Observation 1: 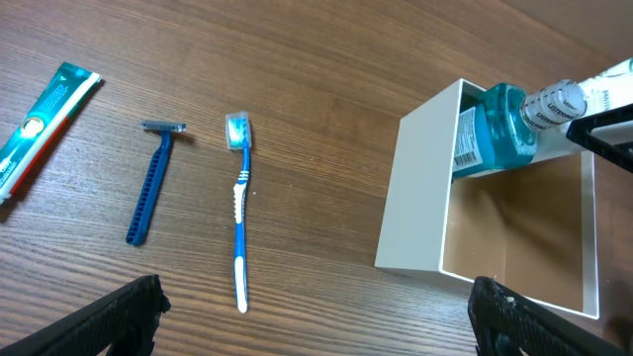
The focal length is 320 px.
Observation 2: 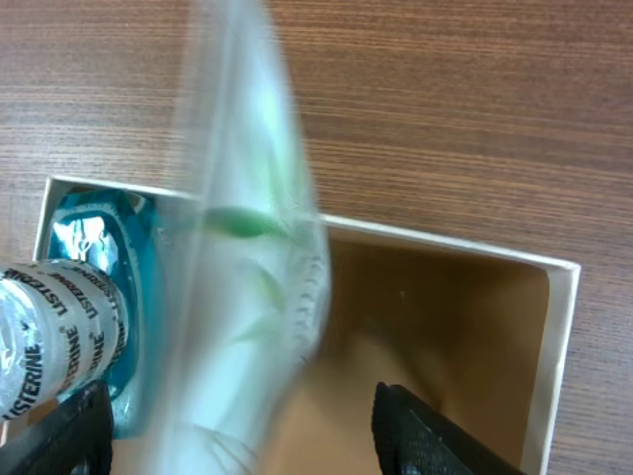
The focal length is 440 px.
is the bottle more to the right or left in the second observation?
left

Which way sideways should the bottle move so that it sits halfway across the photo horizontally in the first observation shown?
left

